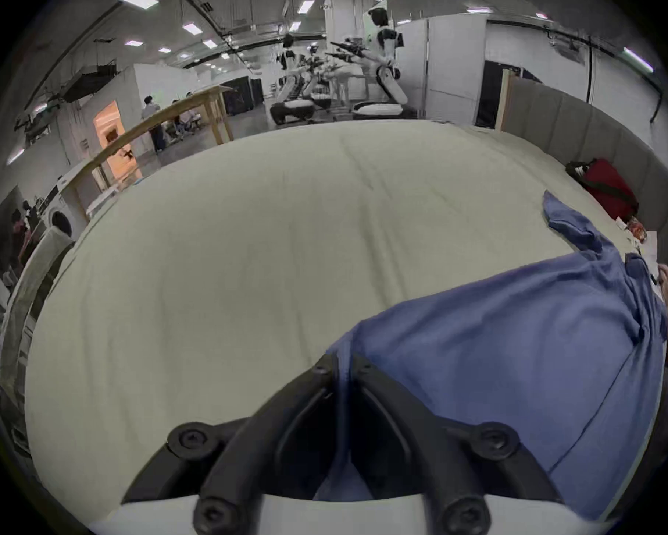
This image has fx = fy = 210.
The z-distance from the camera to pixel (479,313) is 12.1 centimeters.
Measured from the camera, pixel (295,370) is 12.2 centimeters away.
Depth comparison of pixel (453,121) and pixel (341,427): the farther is pixel (453,121).
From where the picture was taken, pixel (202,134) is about 413.7 centimeters away.
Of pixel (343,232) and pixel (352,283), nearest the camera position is pixel (352,283).
